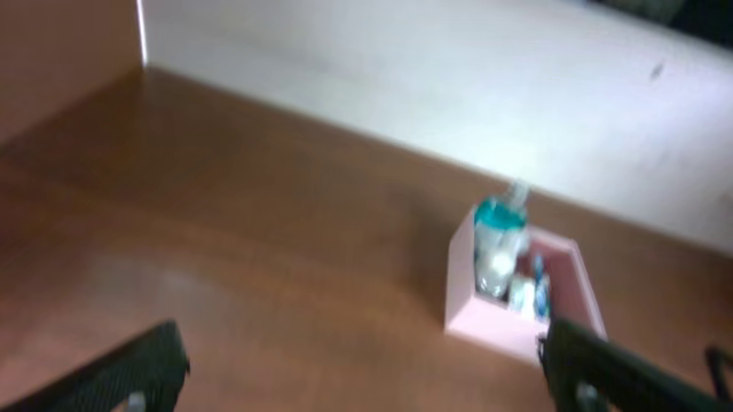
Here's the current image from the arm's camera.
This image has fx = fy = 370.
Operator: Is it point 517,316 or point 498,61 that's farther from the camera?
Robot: Point 498,61, by depth.
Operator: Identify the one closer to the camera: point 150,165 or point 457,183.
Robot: The closer one is point 150,165.
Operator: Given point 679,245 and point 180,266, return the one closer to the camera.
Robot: It's point 180,266.
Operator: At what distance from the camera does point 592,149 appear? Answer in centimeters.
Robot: 83.8 centimetres from the camera.
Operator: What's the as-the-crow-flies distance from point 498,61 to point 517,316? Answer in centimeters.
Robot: Estimated: 51.6 centimetres.
